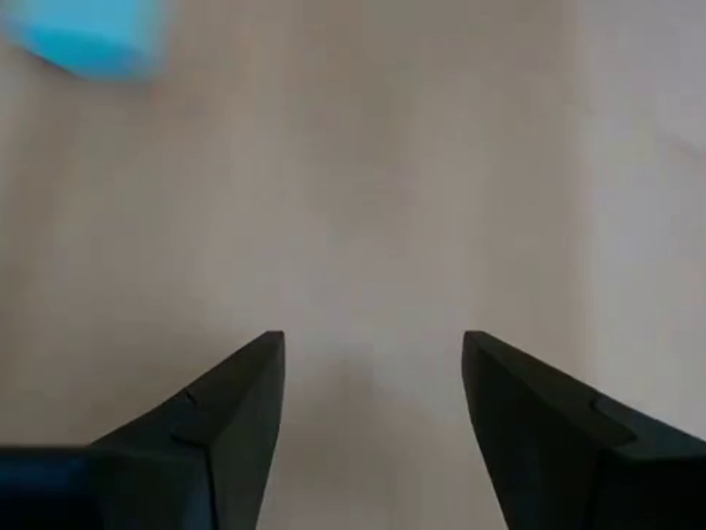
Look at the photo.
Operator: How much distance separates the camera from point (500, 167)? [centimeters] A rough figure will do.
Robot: Maybe 18 cm.
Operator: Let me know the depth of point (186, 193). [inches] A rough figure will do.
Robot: Somewhere near 6 in.
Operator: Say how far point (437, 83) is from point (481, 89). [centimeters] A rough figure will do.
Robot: About 2 cm.
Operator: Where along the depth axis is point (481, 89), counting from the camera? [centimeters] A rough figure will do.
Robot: Around 19 cm.
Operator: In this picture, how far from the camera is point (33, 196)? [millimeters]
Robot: About 130 mm.
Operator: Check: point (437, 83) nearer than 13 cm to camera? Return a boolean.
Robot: false
